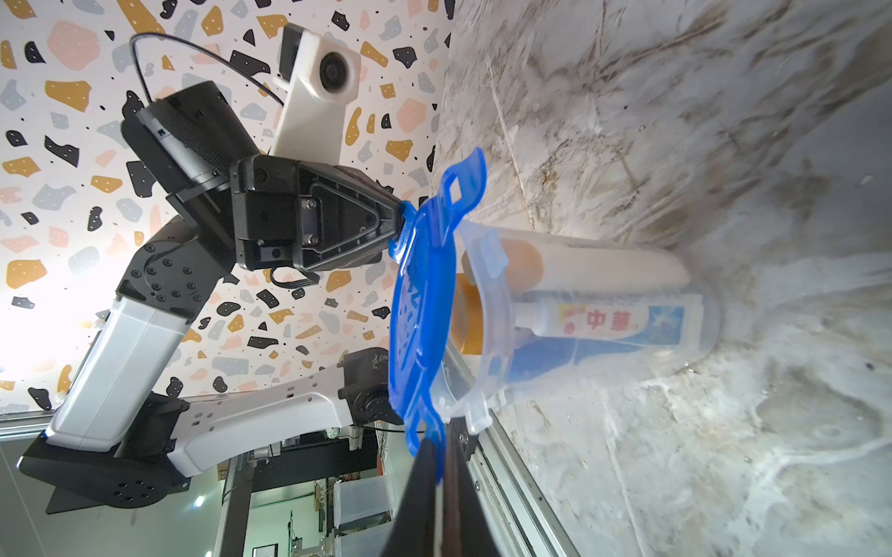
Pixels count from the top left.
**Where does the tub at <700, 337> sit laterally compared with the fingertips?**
Right: 5.3 inches.

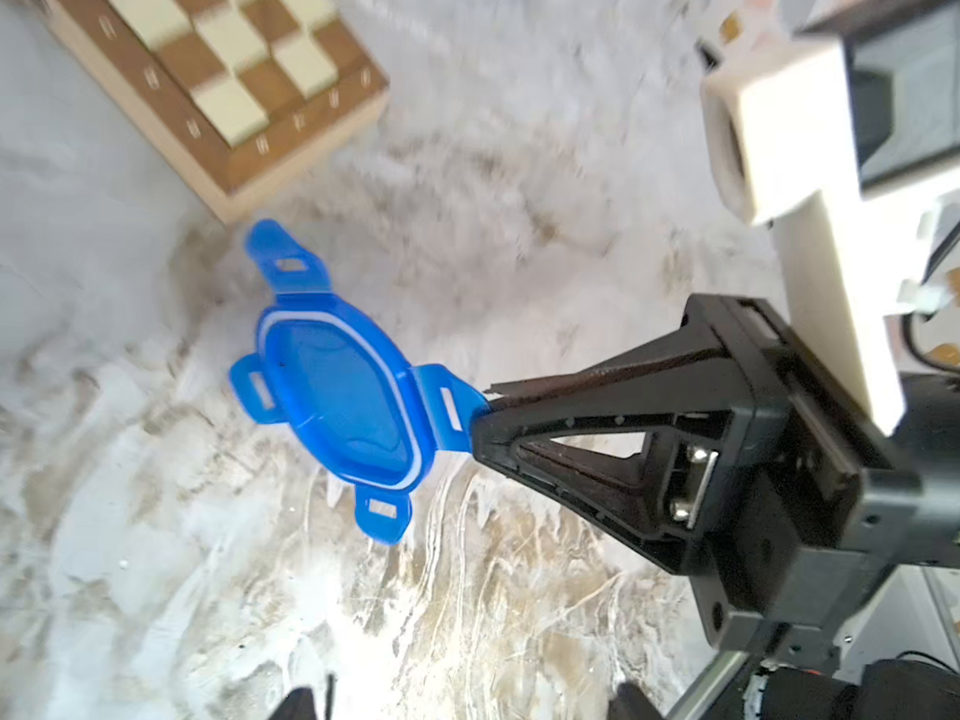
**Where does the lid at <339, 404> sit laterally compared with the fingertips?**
Left: 1.9 inches.

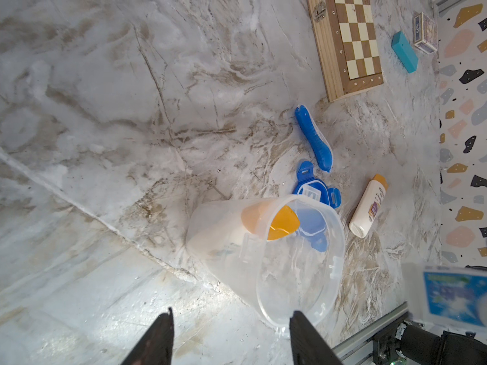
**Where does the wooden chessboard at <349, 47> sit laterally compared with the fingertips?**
Right: 7.1 inches.

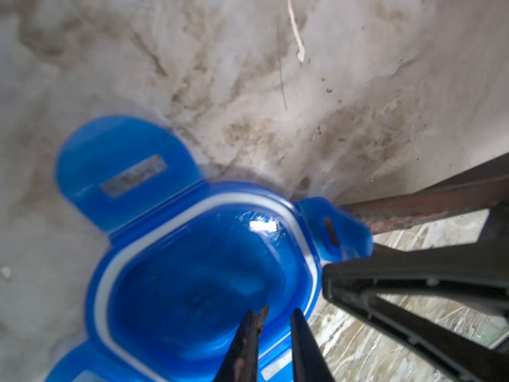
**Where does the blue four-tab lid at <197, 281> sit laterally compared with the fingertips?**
Left: 1.1 inches.

